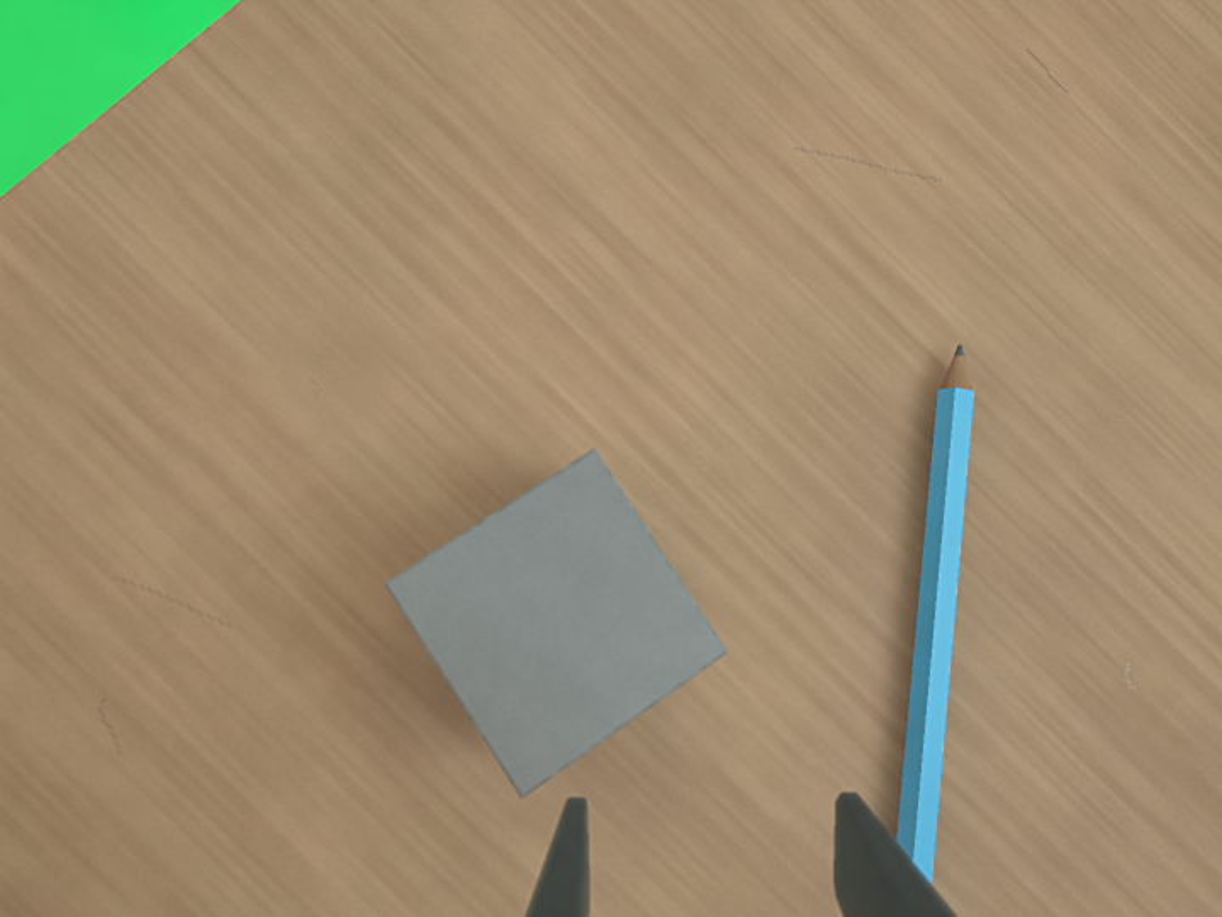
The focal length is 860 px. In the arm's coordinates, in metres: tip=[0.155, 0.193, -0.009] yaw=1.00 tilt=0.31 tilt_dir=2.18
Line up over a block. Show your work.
Block: pixel (555, 620)
Spot straight below the gripper: (621, 718)
Error right in the picture ≈ -0.015 m
Error up in the picture ≈ 0.021 m
Picture right, in the arm's axes = (cos(yaw), sin(yaw)) = (cos(1.00), sin(1.00)) = (0.540, 0.841)
Picture up, in the arm's axes = (-sin(yaw), cos(yaw)) = (-0.841, 0.540)
Move = error right × picture right + error up × picture up = -0.015 × (0.540, 0.841) + 0.021 × (-0.841, 0.540) = (-0.026, -0.001) m
Target = tip + move = (0.155, 0.193) + (-0.026, -0.001) = (0.129, 0.192) m
Distance to move = √((-0.026)² + (-0.001)²) = 0.026 m
Lined up to begin with (within 0.02 m)? 0.026 ≥ 0.02, so no
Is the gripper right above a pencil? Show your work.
Pencil: pixel (936, 617)
Spot straight below the gripper: (621, 718)
Error right in the picture ≈ 0.063 m
Error up in the picture ≈ 0.018 m
Picture right, in the arm's axes = (cos(yaw), sin(yaw)) = (cos(1.00), sin(1.00)) = (0.540, 0.841)
Picture up, in the arm's axes = (-sin(yaw), cos(yaw)) = (-0.841, 0.540)
Move = error right × picture right + error up × picture up = 0.063 × (0.540, 0.841) + 0.018 × (-0.841, 0.540) = (0.019, 0.063) m
Target = tip + move = (0.155, 0.193) + (0.019, 0.063) = (0.174, 0.256) m
Distance to move = √(0.019² + 0.063²) = 0.066 m
Lined up (within 0.02 m)? 0.066 ≥ 0.02, so no
